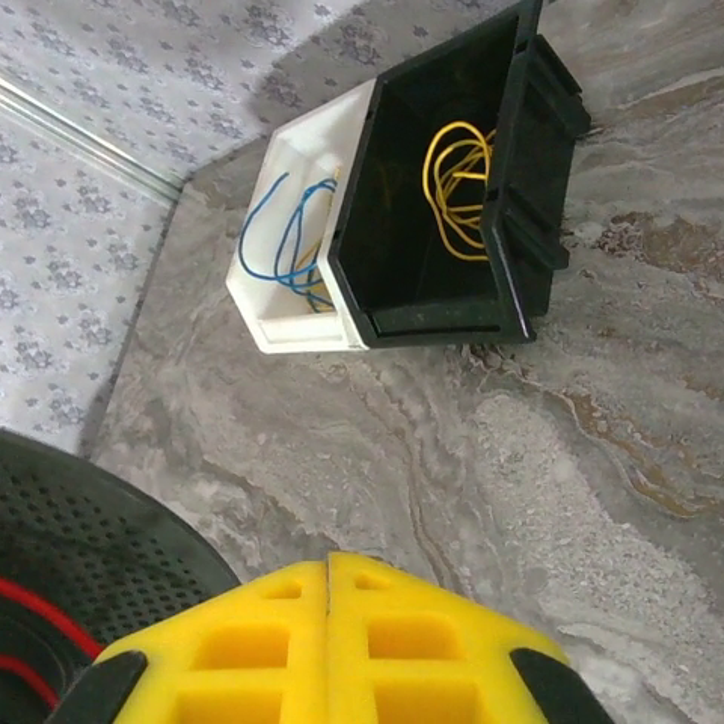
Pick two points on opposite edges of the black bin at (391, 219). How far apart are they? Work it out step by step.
True size ≈ 12.7 cm
Edge pixels: (358, 159), (564, 191)
Apparent size = √((564 − 358)² + (191 − 159)²) = 208 px
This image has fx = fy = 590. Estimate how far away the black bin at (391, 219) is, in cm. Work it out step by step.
Distance = focal length × true size ÷ apparent size = 590 × 12.7 ÷ 208 = 36.0 cm
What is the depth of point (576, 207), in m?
0.342
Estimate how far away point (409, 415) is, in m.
0.382
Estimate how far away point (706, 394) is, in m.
0.259
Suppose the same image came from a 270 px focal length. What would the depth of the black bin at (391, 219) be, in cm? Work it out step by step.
Distance = focal length × true size ÷ apparent size = 270 × 12.7 ÷ 208 = 16.5 cm
